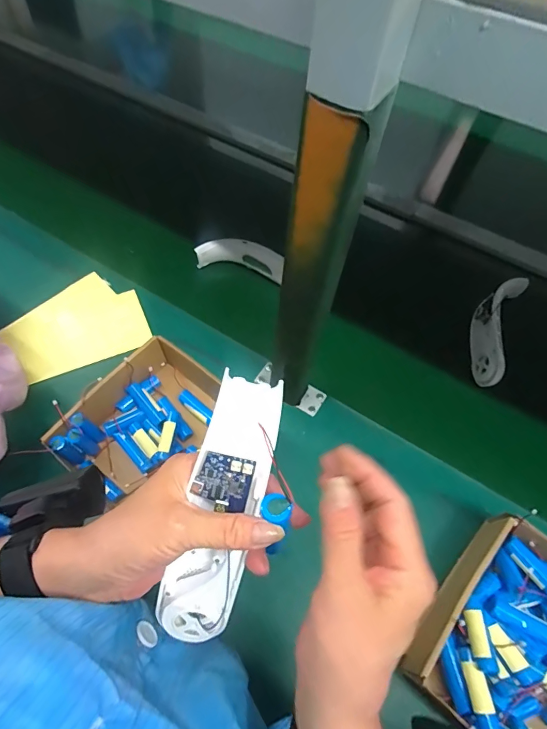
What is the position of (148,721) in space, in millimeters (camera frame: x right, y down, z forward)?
(-63, 178, 190)

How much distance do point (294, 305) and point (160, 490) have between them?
0.741ft

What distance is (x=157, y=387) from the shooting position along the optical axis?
0.55 m

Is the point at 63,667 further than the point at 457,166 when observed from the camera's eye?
No

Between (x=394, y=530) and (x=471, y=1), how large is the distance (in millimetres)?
256

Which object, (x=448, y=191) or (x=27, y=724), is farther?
(x=448, y=191)

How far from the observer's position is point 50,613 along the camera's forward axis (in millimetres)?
204

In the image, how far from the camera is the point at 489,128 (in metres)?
0.90

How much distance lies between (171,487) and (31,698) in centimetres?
11.2

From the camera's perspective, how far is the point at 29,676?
0.17 metres

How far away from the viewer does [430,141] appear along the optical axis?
1394 mm

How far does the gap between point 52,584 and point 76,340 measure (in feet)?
1.55

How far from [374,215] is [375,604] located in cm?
143.2

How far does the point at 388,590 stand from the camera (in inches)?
8.02

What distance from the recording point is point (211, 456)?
0.24m

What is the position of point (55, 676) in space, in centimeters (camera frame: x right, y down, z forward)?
(-10.0, 14.3, 17.2)

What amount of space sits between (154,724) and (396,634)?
12.8 cm

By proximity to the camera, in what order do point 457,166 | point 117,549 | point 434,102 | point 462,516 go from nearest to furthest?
point 117,549 < point 462,516 < point 457,166 < point 434,102

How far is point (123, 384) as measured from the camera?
0.51 metres

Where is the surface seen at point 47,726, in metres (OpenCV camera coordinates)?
(-0.093, 0.149, 0.153)

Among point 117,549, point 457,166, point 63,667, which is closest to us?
point 63,667

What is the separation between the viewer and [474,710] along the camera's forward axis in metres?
0.36

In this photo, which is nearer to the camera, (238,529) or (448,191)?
(238,529)
